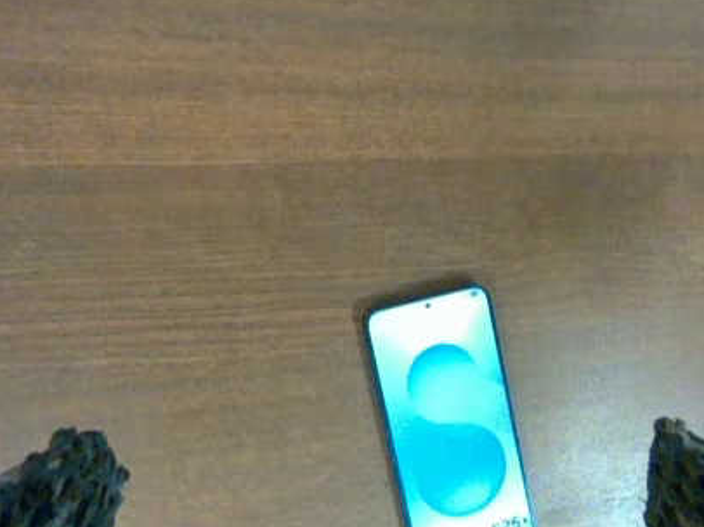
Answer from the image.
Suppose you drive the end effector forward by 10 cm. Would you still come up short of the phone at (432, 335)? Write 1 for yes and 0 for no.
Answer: 1
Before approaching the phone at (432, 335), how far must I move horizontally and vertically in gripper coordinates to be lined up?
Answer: right 2.7 cm, down 10.6 cm
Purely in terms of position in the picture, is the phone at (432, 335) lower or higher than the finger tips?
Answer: higher
